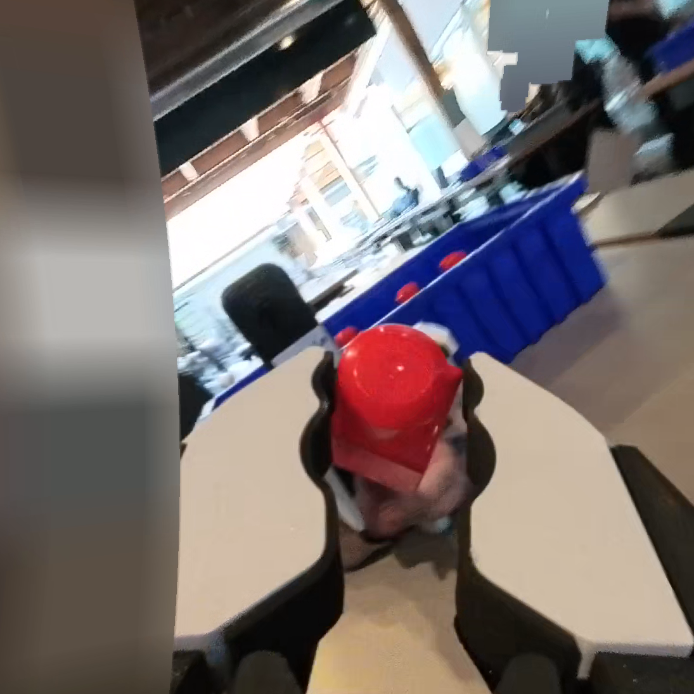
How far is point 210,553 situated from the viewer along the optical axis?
0.236ft

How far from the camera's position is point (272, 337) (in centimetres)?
31.9

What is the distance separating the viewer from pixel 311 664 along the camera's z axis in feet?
0.844

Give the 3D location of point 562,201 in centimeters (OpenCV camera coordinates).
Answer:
(18.9, -12.3, 43.8)

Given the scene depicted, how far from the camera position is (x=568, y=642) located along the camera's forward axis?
0.184 feet

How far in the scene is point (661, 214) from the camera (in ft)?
1.799

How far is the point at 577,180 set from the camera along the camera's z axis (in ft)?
1.423

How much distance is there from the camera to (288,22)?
15.765ft

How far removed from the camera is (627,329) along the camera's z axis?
14.51 inches

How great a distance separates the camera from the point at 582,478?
0.080 meters
